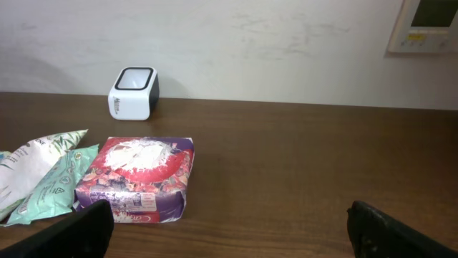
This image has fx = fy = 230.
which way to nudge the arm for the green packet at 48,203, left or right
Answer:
Left.
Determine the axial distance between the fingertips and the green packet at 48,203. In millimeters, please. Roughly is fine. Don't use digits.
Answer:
One hundred thirty-seven millimetres.
